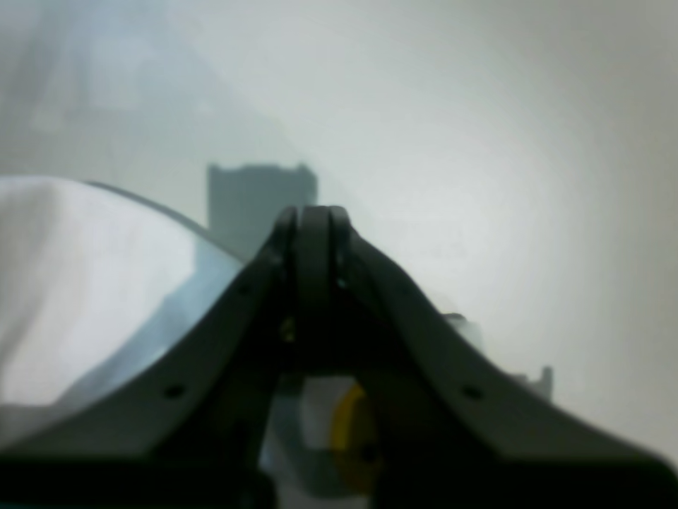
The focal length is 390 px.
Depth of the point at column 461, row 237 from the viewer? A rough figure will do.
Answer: 5 inches
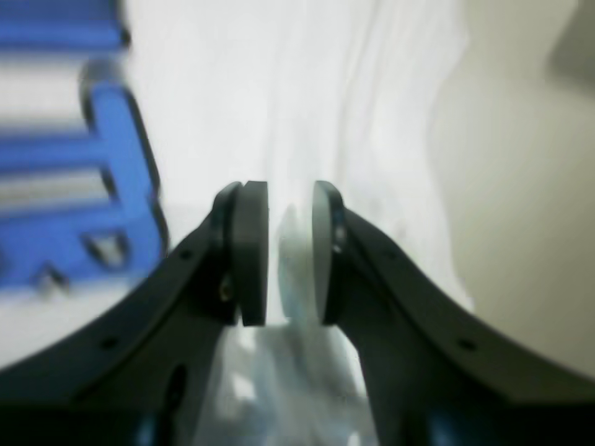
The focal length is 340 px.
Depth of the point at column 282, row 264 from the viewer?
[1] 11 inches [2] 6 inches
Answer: 2
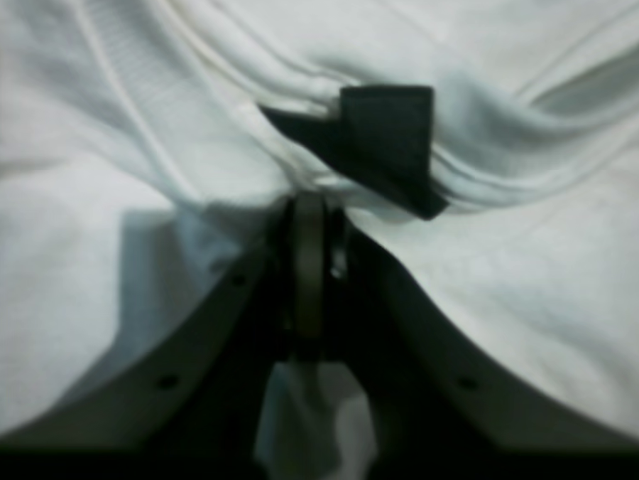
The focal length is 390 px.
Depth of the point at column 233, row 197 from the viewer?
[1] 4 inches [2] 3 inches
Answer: 1
